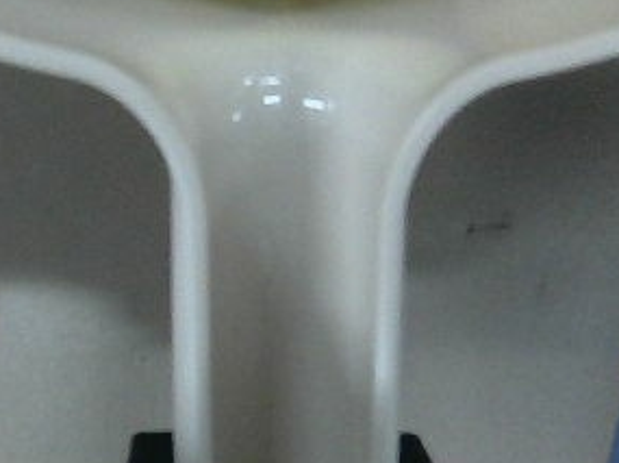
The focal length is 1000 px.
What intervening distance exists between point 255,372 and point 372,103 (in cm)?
4.3

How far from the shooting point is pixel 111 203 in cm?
20.1

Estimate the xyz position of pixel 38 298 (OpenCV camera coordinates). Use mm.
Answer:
(-56, 14, 201)

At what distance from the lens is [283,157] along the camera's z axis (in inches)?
5.91

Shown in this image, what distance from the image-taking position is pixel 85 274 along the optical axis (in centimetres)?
20.2

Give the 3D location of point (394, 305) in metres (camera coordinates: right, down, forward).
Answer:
(0.012, 0.011, 0.146)

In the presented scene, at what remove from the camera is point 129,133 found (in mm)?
200

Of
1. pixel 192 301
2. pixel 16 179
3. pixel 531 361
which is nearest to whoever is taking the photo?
pixel 192 301

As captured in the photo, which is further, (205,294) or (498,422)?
(498,422)

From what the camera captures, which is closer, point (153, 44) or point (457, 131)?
point (153, 44)

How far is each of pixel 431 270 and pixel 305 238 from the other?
70mm

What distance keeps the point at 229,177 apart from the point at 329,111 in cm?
1.7

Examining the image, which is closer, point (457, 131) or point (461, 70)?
point (461, 70)

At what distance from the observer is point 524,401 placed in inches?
8.80

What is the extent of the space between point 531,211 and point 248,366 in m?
0.09

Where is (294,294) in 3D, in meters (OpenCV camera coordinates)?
(-0.002, 0.009, 0.151)

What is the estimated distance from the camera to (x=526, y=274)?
21.9 centimetres

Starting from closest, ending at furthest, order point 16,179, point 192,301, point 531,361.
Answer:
1. point 192,301
2. point 16,179
3. point 531,361

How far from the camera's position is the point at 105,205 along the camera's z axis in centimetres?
20.1

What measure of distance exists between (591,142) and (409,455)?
0.10 m

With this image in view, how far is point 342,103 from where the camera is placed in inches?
5.87

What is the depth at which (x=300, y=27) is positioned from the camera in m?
0.15

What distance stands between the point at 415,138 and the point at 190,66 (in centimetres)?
3.4
